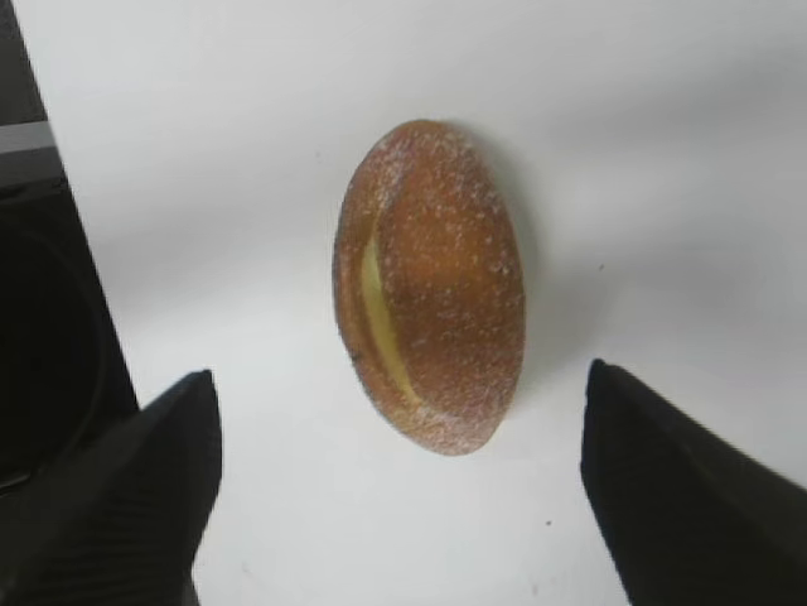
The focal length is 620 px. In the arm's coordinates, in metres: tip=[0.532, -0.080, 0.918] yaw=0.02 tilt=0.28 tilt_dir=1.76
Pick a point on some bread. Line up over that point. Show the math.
Bread: at (426, 265)
Spot straight below the gripper: (407, 325)
Offset right in the image: about 0.006 m
Offset up in the image: about 0.019 m
Image right, in the arm's axes = (cos(yaw), sin(yaw)) = (cos(0.02), sin(0.02)) = (1.000, 0.020)
Image up, in the arm's axes = (-sin(yaw), cos(yaw)) = (-0.020, 1.000)
Move = offset right * image right + offset up * image up = 0.006 * (1.000, 0.020) + 0.019 * (-0.020, 1.000) = (0.006, 0.019) m
New position = tip + move = (0.532, -0.080) + (0.006, 0.019) = (0.538, -0.061) m
Distance to move = sqrt(0.006^2 + 0.019^2) = 0.01992 m
Already lined up (within 0.02 m)? 0.01992 < 0.02, so yes
